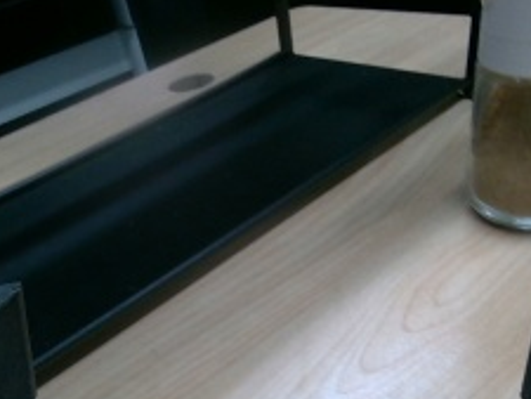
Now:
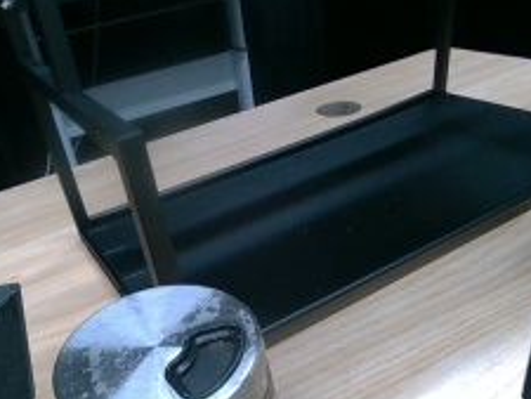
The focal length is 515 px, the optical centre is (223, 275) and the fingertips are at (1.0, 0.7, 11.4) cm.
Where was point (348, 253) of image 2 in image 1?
[171, 244]
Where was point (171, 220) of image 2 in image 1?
out of view
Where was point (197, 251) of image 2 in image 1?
[16, 261]
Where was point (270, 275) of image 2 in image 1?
[83, 280]
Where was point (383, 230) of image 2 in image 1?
[212, 212]
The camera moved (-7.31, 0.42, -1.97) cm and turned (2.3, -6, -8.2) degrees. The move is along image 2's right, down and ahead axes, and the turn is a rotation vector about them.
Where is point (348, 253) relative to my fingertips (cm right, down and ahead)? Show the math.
Same point in image 1: (171, 244)
Lens distortion: small
With the camera's turn undone = (171, 244) rotated by (-2.3, 6, 8.2) degrees = (228, 262)
Shift in x = 228 - 348 = -120 px
Pixels from centre = 228 - 223 = 5 px
Depth = (focal length * move right - pixels from centre * move ahead) / shift = (515 * (-7.31) - 5 * (-1.97)) / (-120) = (-3764.65 - (-9.85)) / (-120) = -3754.8 / (-120) = 31.3 cm
Right of the camera = (x - centre x) * depth / focal length = (348 - 223) * 31.3 / 515 = 7.6 cm
Down from the camera = (y - centre y) * depth / focal length = (253 - 275) * 31.3 / 515 = -1.3 cm
From the fingertips = (right, down, depth) - fingertips = (7.6, -1.3, 31.3) - (1.0, 0.7, 11.4) = (6.6, -2.0, 19.9) cm
Between the fingers? no
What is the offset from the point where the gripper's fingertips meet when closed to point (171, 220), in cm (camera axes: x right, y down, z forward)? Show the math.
Same point in image 1: out of view, so can't triangulate
Depth: about 37.4 cm
Right of the camera = (x - centre x) * depth / focal length = (171 - 223) * 37.4 / 515 = -3.8 cm
Down from the camera = (y - centre y) * depth / focal length = (220 - 275) * 37.4 / 515 = -4.0 cm
From the fingertips = (right, down, depth) - fingertips = (-3.8, -4.0, 37.4) - (1.0, 0.7, 11.4) = (-4.8, -4.7, 26.0) cm
Between the fingers? no
